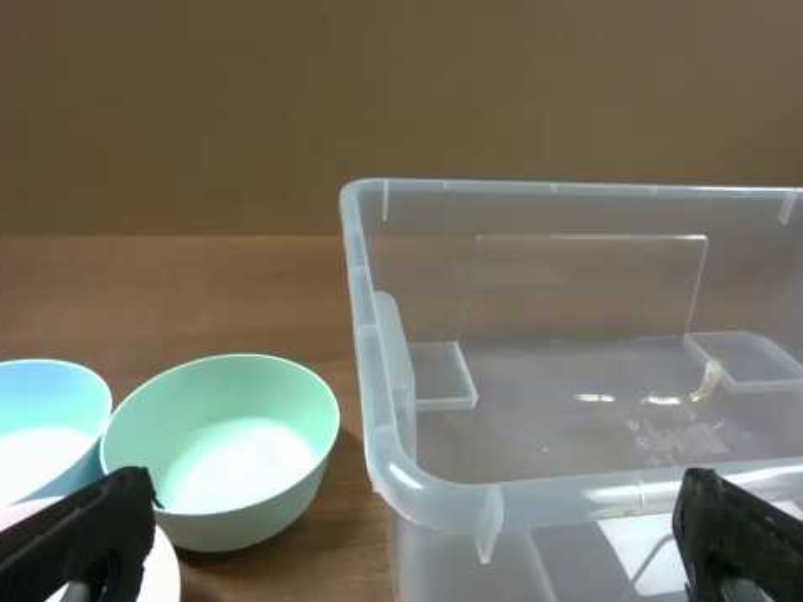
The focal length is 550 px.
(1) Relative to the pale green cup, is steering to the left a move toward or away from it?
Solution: toward
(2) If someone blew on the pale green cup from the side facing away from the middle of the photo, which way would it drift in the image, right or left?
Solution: right
